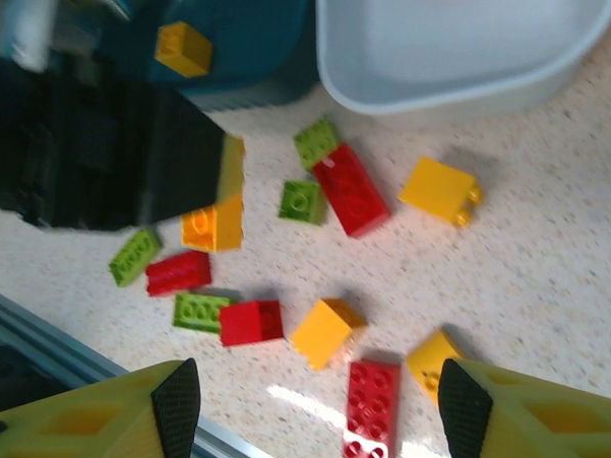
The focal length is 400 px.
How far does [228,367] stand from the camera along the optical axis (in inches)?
13.48

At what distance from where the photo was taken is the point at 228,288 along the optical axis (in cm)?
35.4

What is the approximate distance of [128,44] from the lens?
0.419 m

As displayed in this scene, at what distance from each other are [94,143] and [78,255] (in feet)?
1.287

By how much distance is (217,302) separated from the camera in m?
0.347

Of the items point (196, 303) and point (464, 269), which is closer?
point (464, 269)

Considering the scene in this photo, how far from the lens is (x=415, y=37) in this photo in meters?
0.298

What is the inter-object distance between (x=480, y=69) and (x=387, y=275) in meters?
0.157

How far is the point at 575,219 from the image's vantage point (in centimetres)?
23.4

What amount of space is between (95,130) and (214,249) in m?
0.098

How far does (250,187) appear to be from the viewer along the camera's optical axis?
1.176 feet

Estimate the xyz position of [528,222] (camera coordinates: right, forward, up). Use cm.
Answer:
(14.0, 24.6, 0.4)

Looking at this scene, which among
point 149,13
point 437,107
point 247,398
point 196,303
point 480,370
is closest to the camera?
point 480,370

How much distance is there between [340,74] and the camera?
26.9cm

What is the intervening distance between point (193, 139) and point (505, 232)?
7.81 inches

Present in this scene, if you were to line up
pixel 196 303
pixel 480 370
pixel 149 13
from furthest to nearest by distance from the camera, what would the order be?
pixel 149 13
pixel 196 303
pixel 480 370

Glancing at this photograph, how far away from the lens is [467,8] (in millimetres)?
281

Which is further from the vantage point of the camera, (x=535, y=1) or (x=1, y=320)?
(x=1, y=320)

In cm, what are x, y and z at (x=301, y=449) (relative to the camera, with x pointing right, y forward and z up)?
(-0.3, 29.9, -16.7)

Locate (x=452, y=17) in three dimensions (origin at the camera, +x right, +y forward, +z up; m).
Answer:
(0.107, 0.285, 0.154)

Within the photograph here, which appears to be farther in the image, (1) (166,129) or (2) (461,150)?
(2) (461,150)

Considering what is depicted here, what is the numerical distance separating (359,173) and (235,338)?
156 millimetres

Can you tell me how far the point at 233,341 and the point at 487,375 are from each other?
0.252 metres
